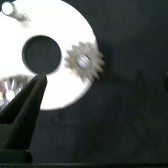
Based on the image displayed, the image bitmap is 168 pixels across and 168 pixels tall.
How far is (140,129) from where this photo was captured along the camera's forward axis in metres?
0.210

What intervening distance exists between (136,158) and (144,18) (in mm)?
195

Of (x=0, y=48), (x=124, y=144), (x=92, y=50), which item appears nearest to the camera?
(x=92, y=50)

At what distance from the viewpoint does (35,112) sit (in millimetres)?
101

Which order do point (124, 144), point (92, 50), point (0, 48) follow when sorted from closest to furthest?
point (92, 50)
point (0, 48)
point (124, 144)

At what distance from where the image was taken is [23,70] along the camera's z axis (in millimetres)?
196

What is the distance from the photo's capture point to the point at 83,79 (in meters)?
0.168

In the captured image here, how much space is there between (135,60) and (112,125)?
0.094 meters

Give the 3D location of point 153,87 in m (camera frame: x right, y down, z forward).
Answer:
(0.091, 0.004, 0.195)

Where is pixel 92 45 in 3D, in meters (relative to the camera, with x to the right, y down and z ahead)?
(0.010, -0.046, 0.177)

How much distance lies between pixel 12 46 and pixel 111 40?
4.80 inches

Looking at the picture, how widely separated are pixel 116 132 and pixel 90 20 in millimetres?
154

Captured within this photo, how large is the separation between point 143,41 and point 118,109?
9.4 centimetres

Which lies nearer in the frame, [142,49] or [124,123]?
[142,49]

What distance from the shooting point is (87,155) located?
0.741 feet

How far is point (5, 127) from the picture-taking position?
0.075 metres

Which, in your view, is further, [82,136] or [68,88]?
[82,136]

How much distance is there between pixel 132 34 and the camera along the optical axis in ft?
0.598

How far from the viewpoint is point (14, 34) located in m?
0.186

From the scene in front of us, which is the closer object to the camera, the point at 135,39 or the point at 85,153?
the point at 135,39

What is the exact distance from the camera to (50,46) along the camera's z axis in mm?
192

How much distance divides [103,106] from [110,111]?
0.040 ft

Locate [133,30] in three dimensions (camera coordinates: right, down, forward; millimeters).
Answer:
(60, -66, 181)
